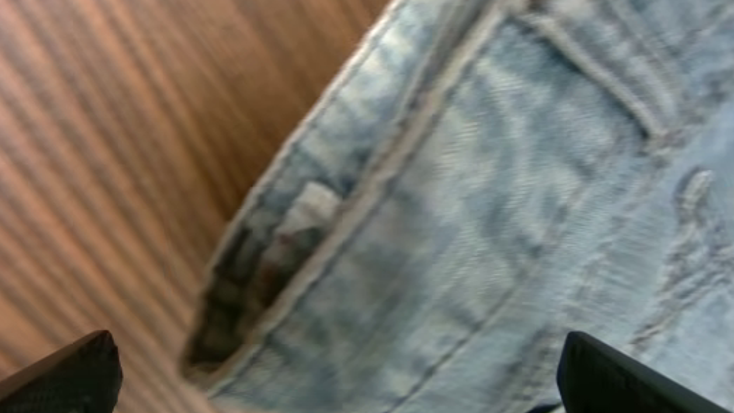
Prompt: Hey, which is nearer the camera, the spot at (585, 364) or the spot at (197, 52)? Answer in JSON.
Response: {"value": "spot at (585, 364)"}

Prompt: how far apart the spot at (330, 33) and the spot at (247, 23)
In cm, please. Answer in JSON.
Response: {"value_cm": 2.2}

Prompt: Can you tell how far the spot at (173, 13) is from the camera (cm)? Answer in JSON.
Response: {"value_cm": 10.6}

Prompt: From this vantage point, how far off is the spot at (358, 49) (cm)? Answer in JSON.
Response: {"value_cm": 12.3}

